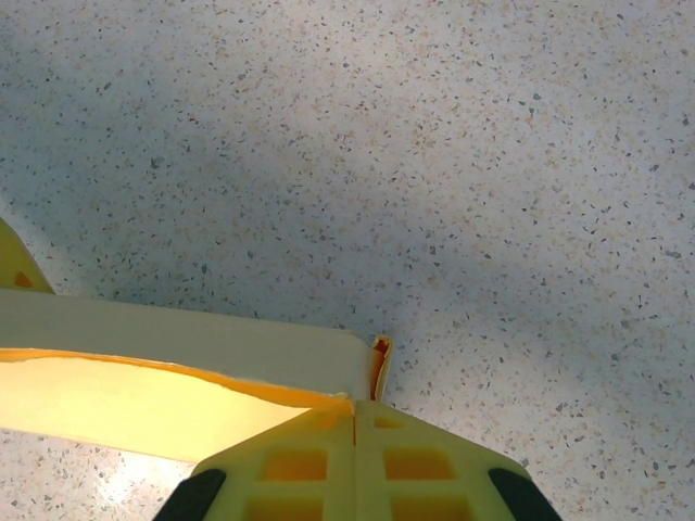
direct distance the surface at [329, 297]–the surface at [263, 67]	14.5 cm.
direct distance the surface at [340, 145]–the surface at [45, 59]	20.3 cm.
3D distance between the surface at [61, 183] and the surface at [621, 213]	31.6 cm.
the surface at [329, 297] depth from viewpoint	22.4 cm.
the surface at [340, 145] depth from viewpoint	24.0 cm.
the surface at [45, 59] range from camera	27.0 cm.
lens-to-surface at [16, 59] distance	27.1 cm.
